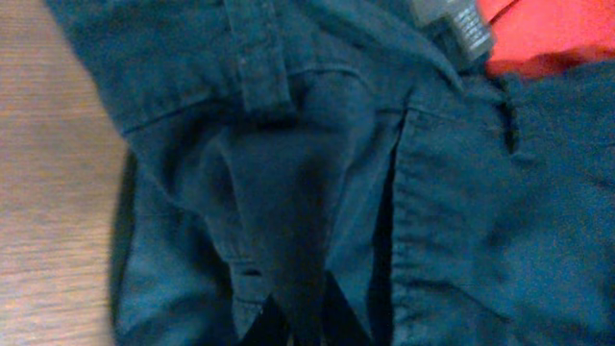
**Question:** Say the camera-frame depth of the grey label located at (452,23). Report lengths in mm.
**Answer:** 147

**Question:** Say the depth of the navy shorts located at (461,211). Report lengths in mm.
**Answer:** 163

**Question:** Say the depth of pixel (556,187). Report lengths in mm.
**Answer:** 169

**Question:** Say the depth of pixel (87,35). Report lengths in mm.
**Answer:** 144

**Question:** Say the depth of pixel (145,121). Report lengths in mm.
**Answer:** 138

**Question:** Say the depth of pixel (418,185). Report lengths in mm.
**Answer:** 159

